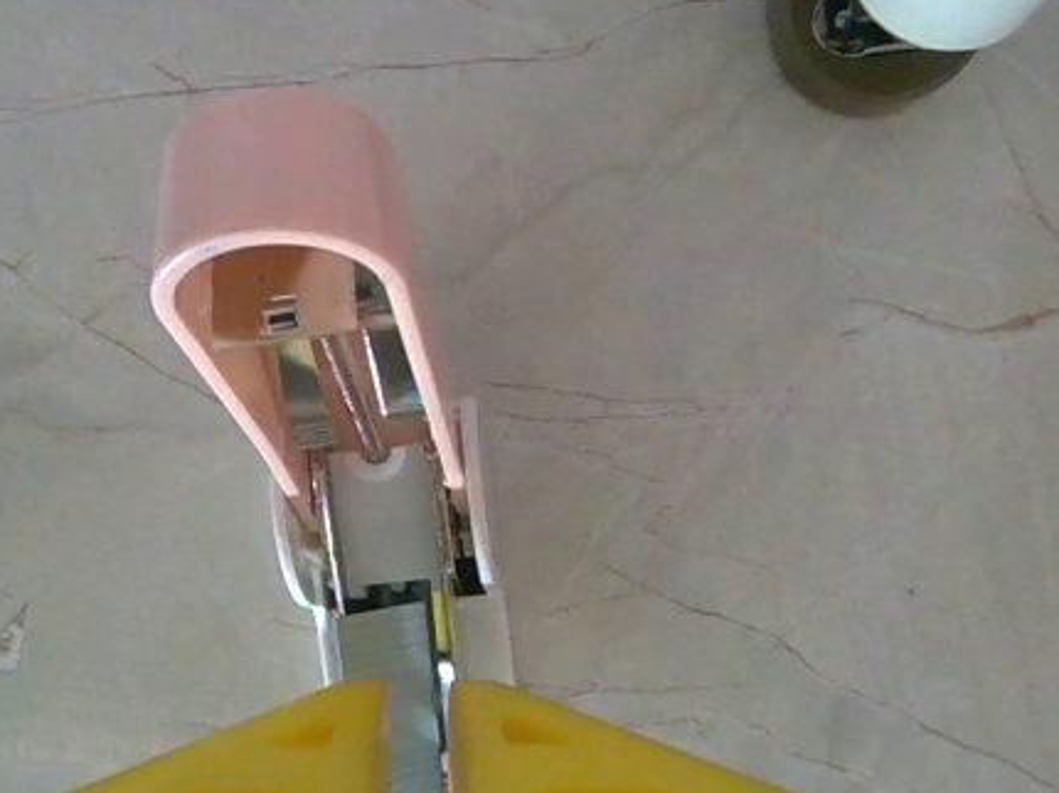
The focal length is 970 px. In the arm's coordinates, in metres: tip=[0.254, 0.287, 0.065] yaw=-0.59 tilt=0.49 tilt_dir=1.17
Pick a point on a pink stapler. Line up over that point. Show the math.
Pink stapler: at (279, 190)
Going straight down, the gripper lands at: (439, 643)
Offset right in the picture ≈ -0.009 m
Offset up in the picture ≈ 0.049 m
Picture right, in the arm's axes = (cos(yaw), sin(yaw)) = (cos(-0.59), sin(-0.59)) = (0.831, -0.556)
Picture up, in the arm's axes = (-sin(yaw), cos(yaw)) = (0.556, 0.831)
Move = offset right × picture right + offset up × picture up = -0.009 × (0.831, -0.556) + 0.049 × (0.556, 0.831) = (0.020, 0.046) m
Target = tip + move = (0.254, 0.287) + (0.020, 0.046) = (0.274, 0.333) m
Distance to move = √(0.020² + 0.046²) = 0.050 m
Already lined up (within 0.02 m)? 0.050 ≥ 0.02, so no
